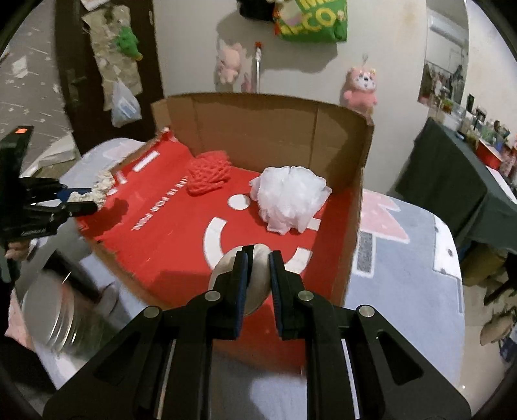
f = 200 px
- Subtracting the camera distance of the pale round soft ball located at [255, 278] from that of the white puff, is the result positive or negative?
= positive
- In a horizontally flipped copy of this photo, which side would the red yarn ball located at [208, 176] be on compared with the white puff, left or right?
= right
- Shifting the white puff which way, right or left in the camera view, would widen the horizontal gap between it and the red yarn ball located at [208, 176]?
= right
